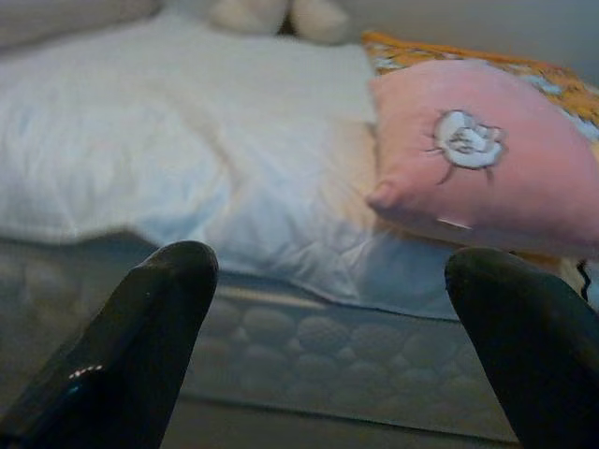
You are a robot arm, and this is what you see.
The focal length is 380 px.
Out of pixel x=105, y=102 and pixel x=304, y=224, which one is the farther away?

pixel x=105, y=102

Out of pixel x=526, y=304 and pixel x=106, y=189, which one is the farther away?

pixel x=106, y=189

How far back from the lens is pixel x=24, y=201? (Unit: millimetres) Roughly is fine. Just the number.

415

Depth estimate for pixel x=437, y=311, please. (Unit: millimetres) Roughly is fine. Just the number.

449

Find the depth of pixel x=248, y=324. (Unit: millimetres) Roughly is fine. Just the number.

466

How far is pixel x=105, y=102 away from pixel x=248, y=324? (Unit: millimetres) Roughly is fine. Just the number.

407

